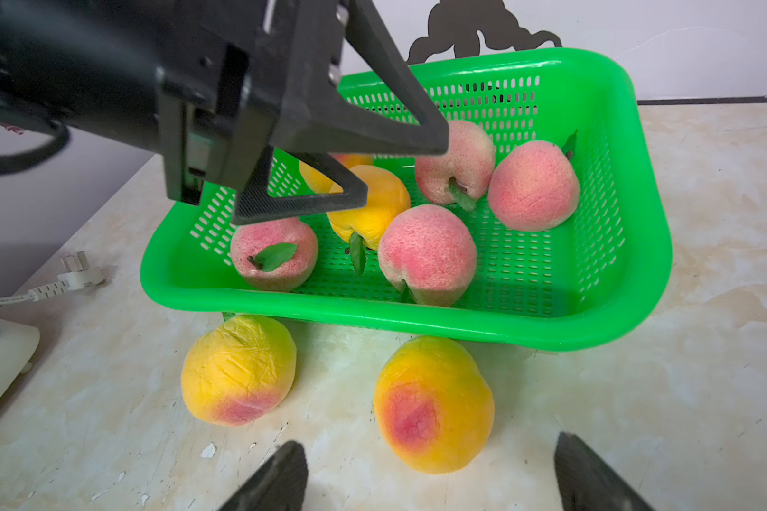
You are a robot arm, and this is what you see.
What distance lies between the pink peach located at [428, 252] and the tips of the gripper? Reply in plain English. Close to 15.5 cm.
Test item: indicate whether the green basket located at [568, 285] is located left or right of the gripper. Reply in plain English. Right, I think.
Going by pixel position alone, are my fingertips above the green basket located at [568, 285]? No.
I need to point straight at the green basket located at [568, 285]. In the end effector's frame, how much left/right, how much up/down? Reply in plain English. Go 11.5 cm to the right and 3.9 cm down.
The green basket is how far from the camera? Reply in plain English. It's roughly 26.9 cm from the lens.
